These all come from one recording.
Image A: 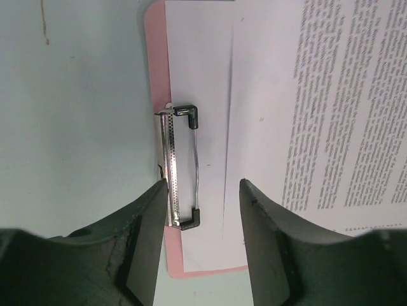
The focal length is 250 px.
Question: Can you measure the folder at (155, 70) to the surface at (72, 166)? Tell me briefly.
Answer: roughly 0.090 m

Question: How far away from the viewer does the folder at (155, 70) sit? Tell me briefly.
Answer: 0.159 m from the camera.

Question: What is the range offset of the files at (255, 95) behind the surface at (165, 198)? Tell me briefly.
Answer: The files at (255, 95) sits 0.036 m further back.

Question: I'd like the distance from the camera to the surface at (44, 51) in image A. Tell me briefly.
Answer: Its depth is about 0.147 m.

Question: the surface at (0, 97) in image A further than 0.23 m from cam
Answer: no

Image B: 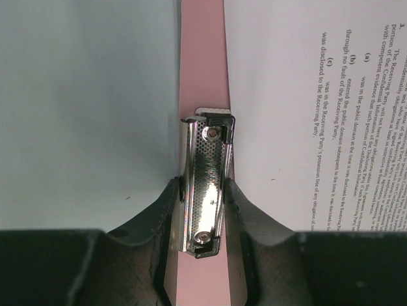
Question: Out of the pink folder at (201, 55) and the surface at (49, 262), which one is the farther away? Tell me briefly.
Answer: My answer is the pink folder at (201, 55).

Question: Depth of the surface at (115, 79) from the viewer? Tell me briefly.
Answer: Depth: 0.123 m.

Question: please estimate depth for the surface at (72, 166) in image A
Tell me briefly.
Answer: The surface at (72, 166) in image A sits about 0.175 m away.

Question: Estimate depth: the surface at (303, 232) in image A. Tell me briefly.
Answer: Its depth is about 0.073 m.

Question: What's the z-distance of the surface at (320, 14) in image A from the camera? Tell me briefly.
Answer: Roughly 0.160 m.

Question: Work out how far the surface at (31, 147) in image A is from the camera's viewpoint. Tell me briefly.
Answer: Approximately 0.167 m.

